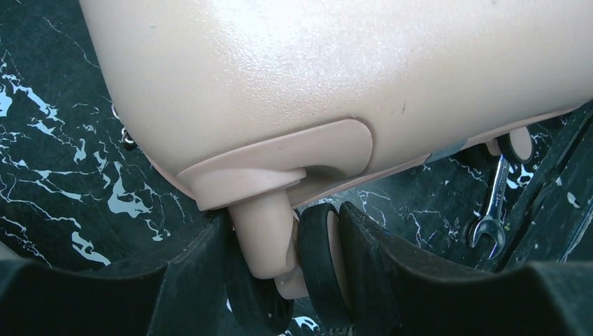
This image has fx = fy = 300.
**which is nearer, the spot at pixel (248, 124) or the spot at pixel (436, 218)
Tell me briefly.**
Should be the spot at pixel (248, 124).

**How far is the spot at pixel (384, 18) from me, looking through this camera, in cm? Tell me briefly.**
Estimated at 10.0 cm.

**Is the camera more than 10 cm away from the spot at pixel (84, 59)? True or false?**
True

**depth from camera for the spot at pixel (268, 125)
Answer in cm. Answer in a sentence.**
Its depth is about 10.0 cm.

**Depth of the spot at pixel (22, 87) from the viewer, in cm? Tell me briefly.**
About 27.5 cm from the camera.

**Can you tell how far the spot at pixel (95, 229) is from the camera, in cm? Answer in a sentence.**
That's 28.0 cm.

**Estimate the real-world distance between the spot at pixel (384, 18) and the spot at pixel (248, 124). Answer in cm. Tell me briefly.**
About 5.8 cm, straight-line.

